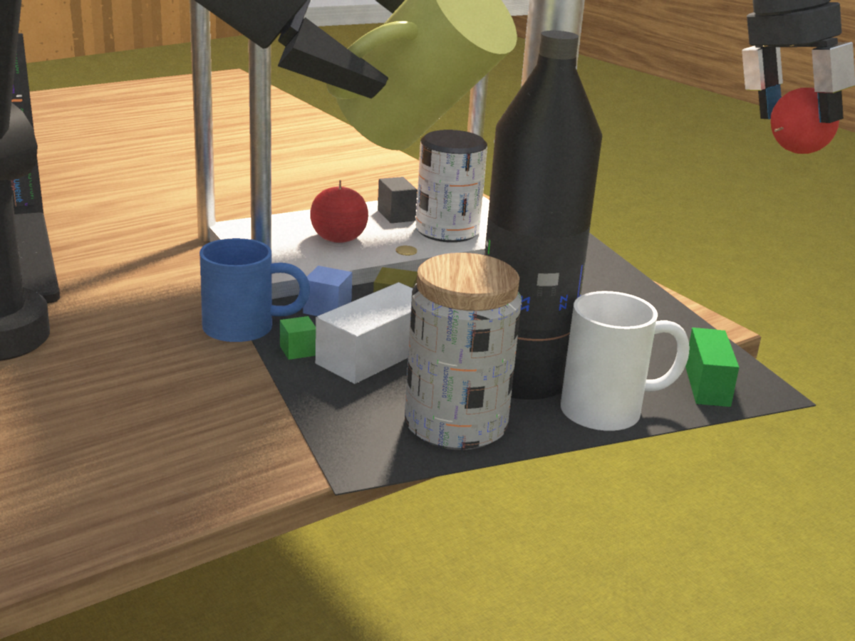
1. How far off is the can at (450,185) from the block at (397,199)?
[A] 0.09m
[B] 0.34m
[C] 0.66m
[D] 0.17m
[A] 0.09m
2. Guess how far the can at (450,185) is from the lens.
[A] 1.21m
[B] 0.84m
[A] 1.21m
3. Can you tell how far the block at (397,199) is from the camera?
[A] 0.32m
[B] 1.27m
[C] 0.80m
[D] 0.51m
[B] 1.27m
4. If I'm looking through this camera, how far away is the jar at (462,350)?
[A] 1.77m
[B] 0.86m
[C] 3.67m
[B] 0.86m
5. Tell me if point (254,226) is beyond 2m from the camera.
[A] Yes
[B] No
[B] No
